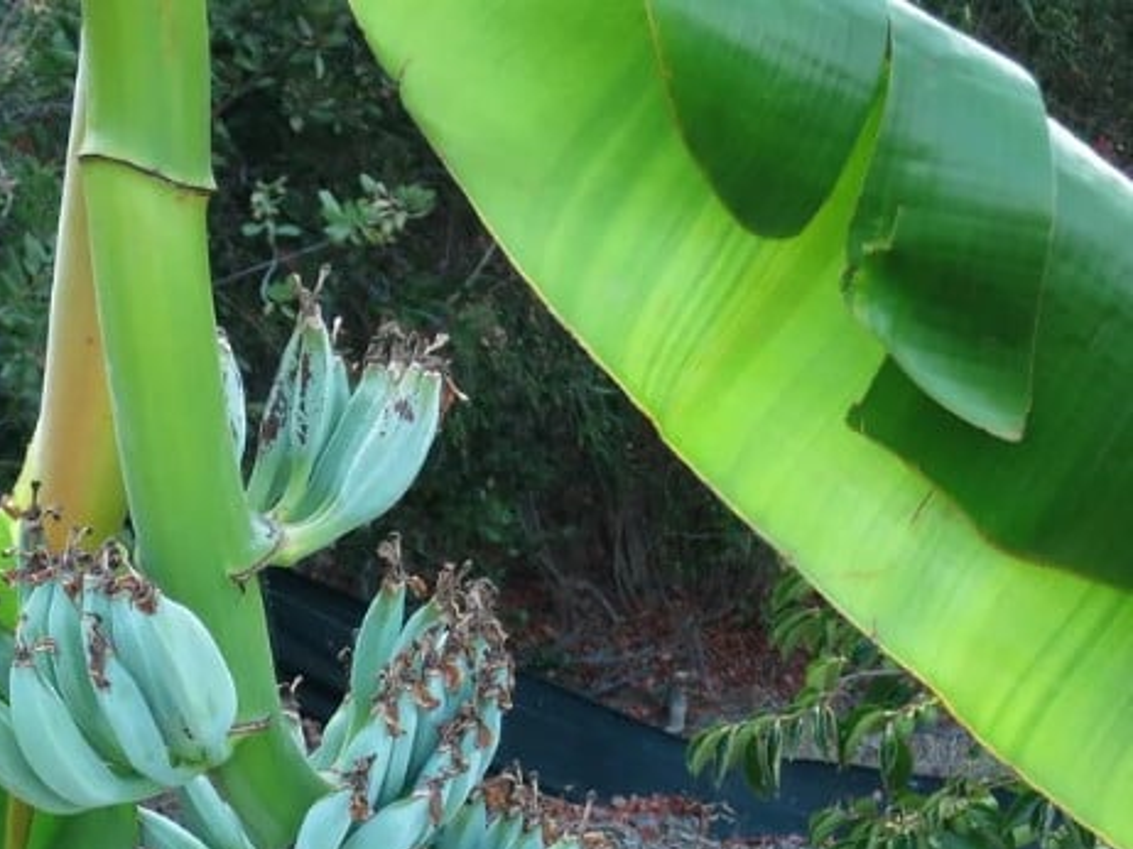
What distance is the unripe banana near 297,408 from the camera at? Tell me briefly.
1.95 meters or so.

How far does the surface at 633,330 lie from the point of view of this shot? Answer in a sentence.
Its depth is about 1.84 meters.

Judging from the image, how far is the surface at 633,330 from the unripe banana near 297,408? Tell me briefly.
Roughly 0.23 meters.

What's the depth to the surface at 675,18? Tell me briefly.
Somewhere near 1.73 meters.

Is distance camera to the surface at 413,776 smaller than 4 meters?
yep

